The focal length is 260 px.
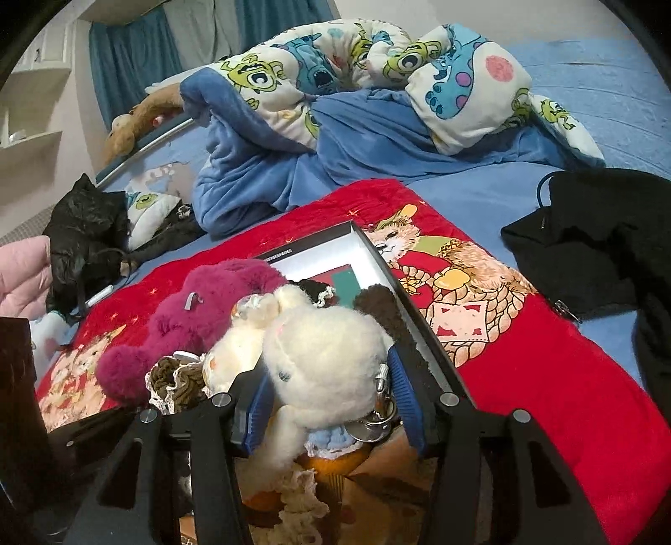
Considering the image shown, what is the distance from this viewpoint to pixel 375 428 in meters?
0.092

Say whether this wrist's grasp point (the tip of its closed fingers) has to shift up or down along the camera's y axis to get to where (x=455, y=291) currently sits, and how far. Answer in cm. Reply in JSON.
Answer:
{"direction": "up", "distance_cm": 3.1}

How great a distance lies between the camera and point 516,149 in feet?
1.564

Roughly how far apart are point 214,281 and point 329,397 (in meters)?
0.151

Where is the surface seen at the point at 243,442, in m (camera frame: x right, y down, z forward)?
(-0.027, 0.047, 0.062)

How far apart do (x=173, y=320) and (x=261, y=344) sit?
9.3cm

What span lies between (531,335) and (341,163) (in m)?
0.576

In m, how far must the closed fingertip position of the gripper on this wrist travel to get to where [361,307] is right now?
0.061

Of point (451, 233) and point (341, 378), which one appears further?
point (451, 233)

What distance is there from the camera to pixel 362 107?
1.876ft

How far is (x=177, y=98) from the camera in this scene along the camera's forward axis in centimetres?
74.5

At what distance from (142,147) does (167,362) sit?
1.283 metres

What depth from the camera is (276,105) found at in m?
0.532

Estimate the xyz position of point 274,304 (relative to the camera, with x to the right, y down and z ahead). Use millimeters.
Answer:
(-32, 10, 135)

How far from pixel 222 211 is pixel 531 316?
0.657 metres

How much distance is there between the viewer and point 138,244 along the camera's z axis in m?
0.872

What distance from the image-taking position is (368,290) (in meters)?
0.194

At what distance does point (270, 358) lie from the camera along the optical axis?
0.096m

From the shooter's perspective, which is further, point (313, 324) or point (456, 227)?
point (456, 227)

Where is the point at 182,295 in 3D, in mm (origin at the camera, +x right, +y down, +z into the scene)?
(-120, 9, 180)

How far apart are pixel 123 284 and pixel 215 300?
78.9 cm

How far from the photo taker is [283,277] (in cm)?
22.3

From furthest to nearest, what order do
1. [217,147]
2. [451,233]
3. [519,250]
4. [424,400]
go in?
1. [217,147]
2. [451,233]
3. [519,250]
4. [424,400]

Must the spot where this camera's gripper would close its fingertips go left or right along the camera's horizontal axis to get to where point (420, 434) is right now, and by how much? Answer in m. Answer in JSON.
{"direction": "right", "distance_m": 0.025}

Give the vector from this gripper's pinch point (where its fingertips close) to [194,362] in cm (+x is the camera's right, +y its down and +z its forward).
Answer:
(-8.7, 1.1, 0.8)

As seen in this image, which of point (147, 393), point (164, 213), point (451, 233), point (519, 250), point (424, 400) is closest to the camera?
point (424, 400)

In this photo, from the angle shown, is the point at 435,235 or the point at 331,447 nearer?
the point at 331,447
